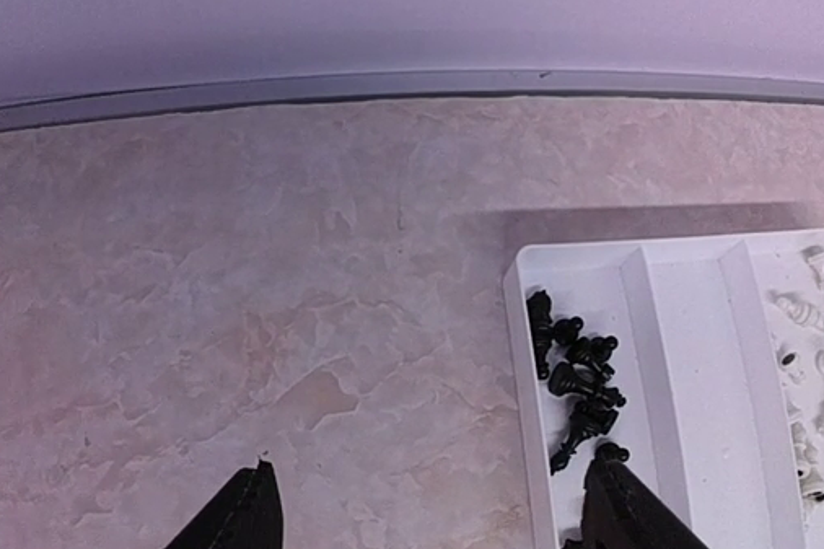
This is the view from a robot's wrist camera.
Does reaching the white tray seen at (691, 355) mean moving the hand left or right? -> Pretty sure it's right.
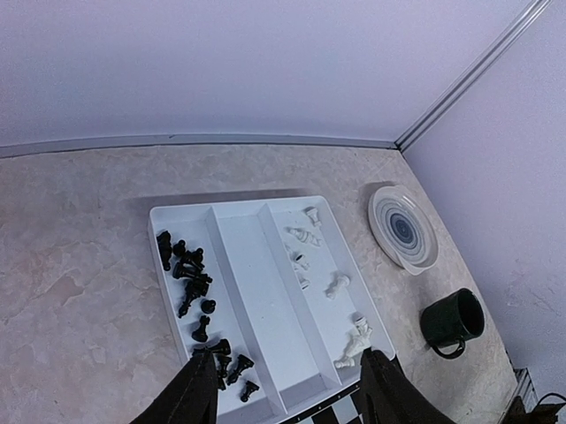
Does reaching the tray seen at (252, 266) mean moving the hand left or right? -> Pretty sure it's left.
